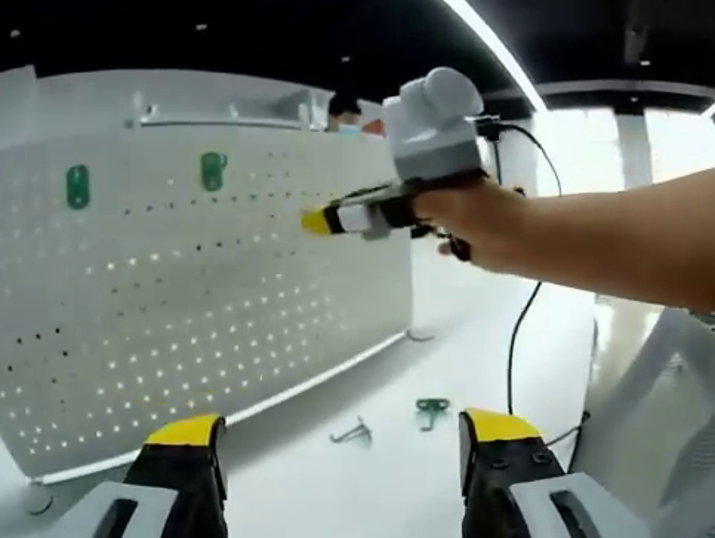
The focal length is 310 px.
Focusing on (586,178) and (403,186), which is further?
(586,178)

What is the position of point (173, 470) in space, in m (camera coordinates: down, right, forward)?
(0.057, -0.050, 0.064)

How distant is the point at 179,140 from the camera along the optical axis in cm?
28.5

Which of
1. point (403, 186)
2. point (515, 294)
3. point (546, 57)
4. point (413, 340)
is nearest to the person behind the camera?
point (403, 186)

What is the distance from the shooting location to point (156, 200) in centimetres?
27.6

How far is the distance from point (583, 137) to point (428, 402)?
5668 mm

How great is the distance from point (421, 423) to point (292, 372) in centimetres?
19.3

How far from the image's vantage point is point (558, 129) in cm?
422.2

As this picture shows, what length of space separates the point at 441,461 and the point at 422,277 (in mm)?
815

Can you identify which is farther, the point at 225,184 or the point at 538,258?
the point at 225,184

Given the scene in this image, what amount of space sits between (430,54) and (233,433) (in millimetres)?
3904

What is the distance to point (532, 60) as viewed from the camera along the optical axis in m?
3.089

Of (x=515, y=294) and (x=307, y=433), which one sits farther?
(x=515, y=294)

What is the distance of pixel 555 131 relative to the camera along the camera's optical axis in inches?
167.97

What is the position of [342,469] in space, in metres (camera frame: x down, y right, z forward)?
(0.210, -0.013, 0.283)

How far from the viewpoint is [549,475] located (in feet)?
0.194

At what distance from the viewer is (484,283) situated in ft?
3.045

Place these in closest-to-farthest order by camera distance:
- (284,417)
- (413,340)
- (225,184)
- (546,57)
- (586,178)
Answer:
(225,184) < (284,417) < (413,340) < (546,57) < (586,178)

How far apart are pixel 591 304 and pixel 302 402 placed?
2.332 feet

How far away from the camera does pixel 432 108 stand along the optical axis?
0.614 ft

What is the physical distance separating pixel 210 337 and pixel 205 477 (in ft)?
0.998

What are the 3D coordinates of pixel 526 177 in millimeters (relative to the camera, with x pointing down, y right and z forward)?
(-1584, 2958, 4764)

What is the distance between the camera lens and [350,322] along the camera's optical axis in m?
0.504
